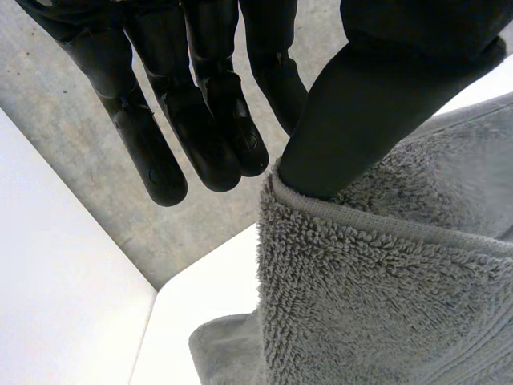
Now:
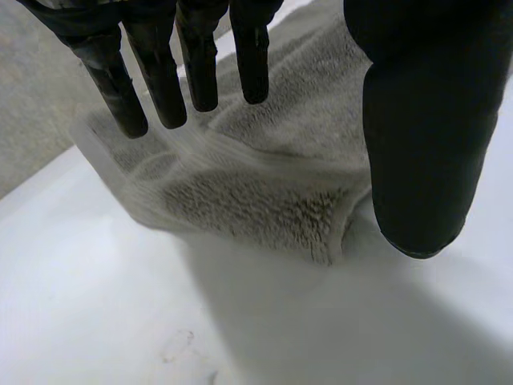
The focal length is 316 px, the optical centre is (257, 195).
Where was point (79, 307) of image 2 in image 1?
out of view
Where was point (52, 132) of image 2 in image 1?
[227, 223]
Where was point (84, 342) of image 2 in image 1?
out of view
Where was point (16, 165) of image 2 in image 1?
[199, 245]
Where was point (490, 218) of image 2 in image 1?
out of view
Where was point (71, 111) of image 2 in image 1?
[242, 207]
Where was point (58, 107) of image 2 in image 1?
[234, 205]
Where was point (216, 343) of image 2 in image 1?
out of view
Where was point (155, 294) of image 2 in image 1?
out of view
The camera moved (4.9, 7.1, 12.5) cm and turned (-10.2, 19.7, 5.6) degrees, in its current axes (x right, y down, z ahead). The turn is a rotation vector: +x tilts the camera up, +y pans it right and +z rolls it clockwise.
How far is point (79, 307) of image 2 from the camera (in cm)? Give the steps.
Same point in image 1: out of view, so can't triangulate
Depth ≈ 19.8 cm
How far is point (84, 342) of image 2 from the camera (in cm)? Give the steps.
Same point in image 1: out of view, so can't triangulate
Depth ≈ 17.3 cm
